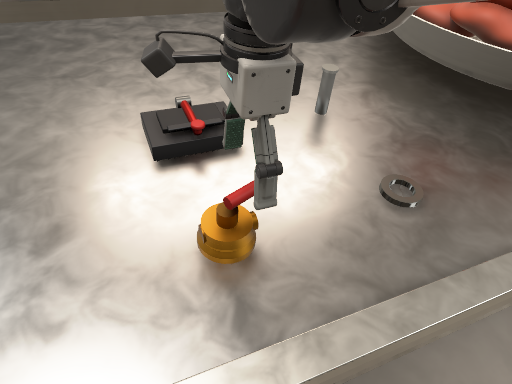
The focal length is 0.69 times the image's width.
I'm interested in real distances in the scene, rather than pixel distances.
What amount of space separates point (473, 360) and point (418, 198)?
103.6 cm

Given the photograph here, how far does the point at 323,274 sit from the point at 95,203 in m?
0.337

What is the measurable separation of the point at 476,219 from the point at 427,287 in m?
0.195

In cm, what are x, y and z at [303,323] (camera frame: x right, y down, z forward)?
(5.4, 15.0, 40.9)

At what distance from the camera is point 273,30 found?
0.677 ft

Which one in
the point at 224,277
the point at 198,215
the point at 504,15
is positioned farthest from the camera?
the point at 504,15

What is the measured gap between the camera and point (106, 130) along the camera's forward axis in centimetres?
65.0

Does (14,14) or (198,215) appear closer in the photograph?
(198,215)

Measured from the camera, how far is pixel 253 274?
45.2cm

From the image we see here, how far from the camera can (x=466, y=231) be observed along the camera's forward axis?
534 mm

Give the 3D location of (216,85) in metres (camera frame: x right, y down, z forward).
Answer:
(-0.089, -0.239, 0.804)

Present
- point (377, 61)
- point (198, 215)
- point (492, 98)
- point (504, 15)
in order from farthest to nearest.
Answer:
point (377, 61) > point (492, 98) > point (504, 15) > point (198, 215)

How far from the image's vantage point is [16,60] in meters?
0.818

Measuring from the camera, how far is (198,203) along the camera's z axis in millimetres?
534

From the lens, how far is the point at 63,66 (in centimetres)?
81.5

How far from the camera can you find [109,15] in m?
2.292

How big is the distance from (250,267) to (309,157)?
25.9cm

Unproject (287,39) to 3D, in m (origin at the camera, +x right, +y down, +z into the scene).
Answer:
(0.018, -0.087, 0.204)

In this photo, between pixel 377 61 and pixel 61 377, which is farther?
pixel 377 61

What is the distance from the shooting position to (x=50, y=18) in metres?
2.181

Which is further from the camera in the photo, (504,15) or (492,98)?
(492,98)

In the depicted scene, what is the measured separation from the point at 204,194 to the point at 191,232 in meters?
0.077

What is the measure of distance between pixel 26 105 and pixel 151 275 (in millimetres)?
482
